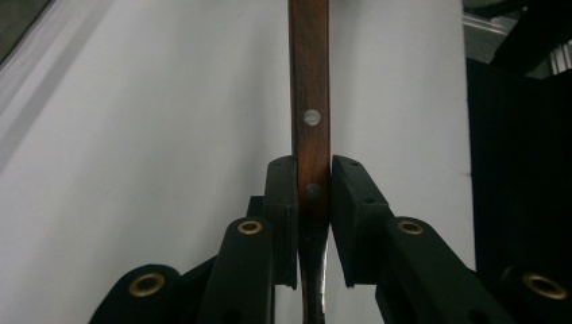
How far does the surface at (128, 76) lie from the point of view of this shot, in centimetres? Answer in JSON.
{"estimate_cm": 16.4}
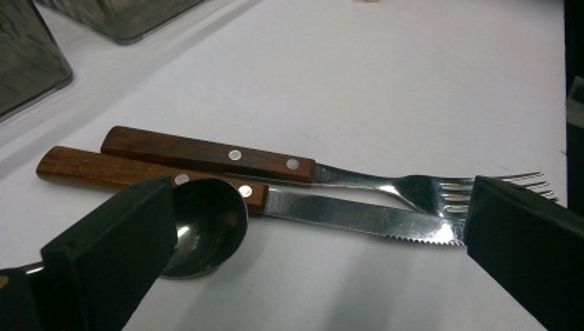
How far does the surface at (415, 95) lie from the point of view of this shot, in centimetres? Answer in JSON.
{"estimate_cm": 19.0}
